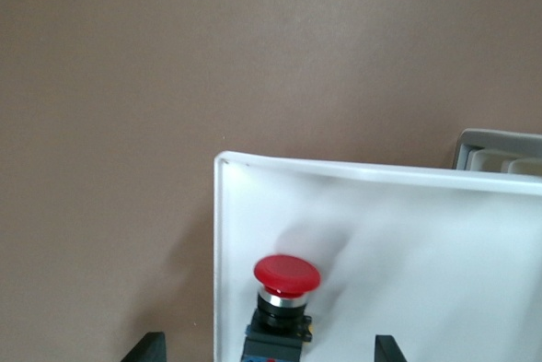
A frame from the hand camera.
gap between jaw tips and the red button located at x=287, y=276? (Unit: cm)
5.2cm
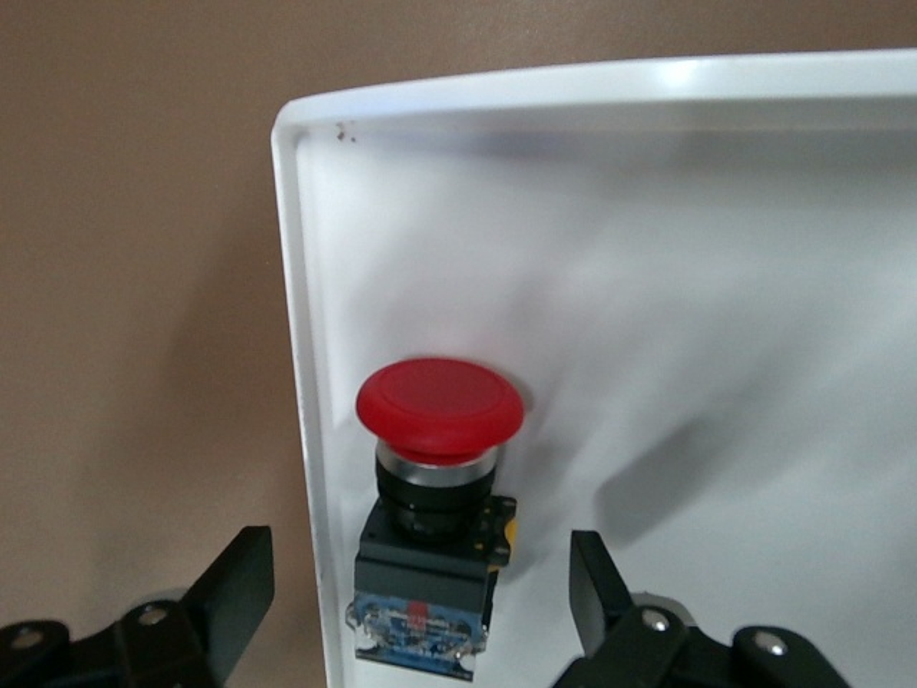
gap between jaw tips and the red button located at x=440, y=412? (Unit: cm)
4.0cm
